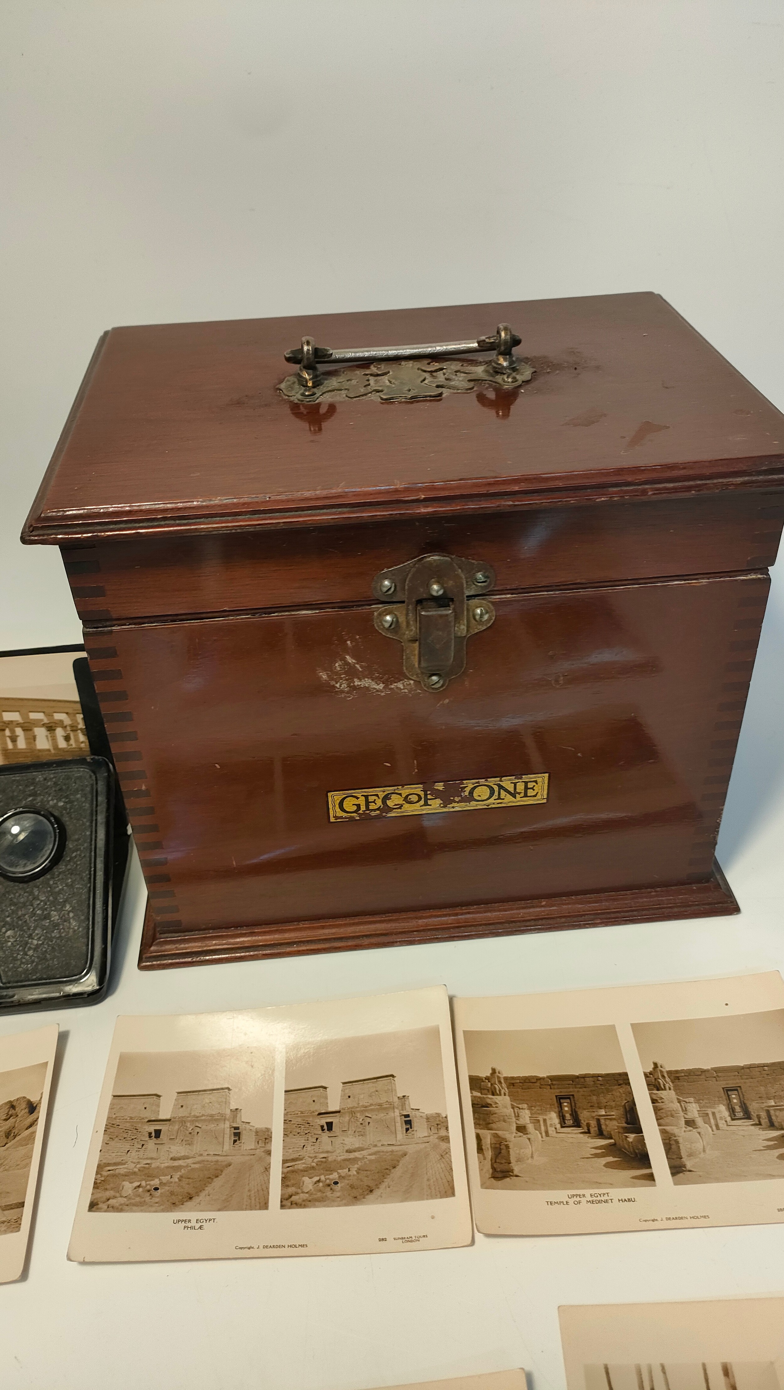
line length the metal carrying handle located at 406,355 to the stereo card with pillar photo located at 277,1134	0.25 metres
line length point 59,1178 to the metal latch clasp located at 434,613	0.21 metres
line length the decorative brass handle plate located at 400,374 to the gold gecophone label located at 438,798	0.14 metres
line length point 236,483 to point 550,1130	0.22 metres
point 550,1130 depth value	0.46 metres
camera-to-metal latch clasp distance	0.45 metres
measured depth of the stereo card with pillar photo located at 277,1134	0.47 metres
